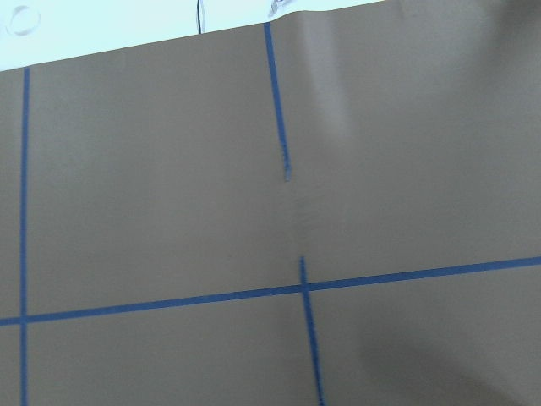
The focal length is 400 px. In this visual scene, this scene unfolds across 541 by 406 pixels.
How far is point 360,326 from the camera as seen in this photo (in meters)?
0.499

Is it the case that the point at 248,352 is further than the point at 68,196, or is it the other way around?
the point at 68,196

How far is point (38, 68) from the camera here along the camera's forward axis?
644mm

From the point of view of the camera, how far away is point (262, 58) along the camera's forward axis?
1.931 feet

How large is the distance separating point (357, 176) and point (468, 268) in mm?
180

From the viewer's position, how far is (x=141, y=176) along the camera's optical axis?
57.9 centimetres

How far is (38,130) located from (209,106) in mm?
275

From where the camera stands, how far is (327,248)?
523mm

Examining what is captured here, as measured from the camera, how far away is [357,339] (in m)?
0.497

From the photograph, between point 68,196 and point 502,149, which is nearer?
point 502,149

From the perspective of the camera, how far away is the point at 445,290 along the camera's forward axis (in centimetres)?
49.3

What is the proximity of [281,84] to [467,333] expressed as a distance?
411 mm

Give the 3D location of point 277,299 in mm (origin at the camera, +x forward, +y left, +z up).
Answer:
(520, -10, -116)

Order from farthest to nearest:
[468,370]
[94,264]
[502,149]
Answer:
[94,264], [502,149], [468,370]

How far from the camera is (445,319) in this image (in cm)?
48.7

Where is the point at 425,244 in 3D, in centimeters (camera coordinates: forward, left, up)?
(50.7, -19.8, -4.4)

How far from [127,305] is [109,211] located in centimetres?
13.8

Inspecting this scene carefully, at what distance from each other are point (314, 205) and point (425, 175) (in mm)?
151

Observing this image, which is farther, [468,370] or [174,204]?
[174,204]

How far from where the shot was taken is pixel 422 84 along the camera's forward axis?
548mm

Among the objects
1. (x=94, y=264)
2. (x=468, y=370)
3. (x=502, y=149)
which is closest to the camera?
(x=468, y=370)

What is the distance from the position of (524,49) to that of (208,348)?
0.584 m

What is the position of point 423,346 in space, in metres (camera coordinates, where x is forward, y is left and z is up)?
(0.485, -0.188, -0.166)
